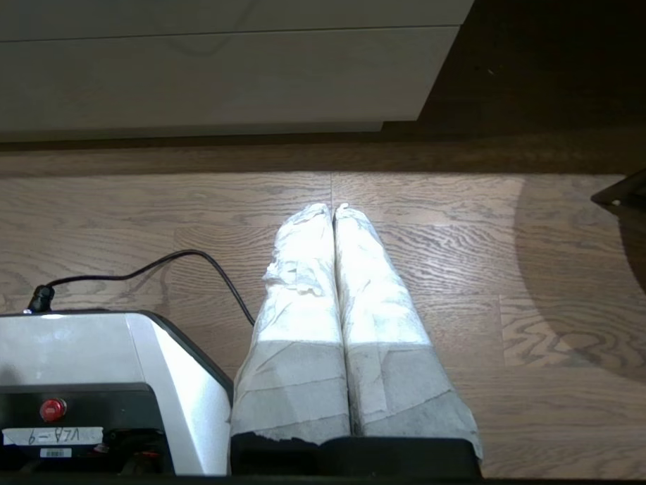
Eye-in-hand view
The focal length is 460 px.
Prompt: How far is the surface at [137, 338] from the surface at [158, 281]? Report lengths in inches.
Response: 11.3 inches

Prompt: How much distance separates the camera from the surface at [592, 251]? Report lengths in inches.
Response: 34.0 inches

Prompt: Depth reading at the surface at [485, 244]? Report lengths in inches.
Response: 33.9 inches

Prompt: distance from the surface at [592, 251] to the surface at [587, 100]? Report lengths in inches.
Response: 12.1 inches

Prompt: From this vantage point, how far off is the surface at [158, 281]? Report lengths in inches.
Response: 32.8 inches

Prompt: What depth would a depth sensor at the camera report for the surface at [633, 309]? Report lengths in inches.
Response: 33.3 inches

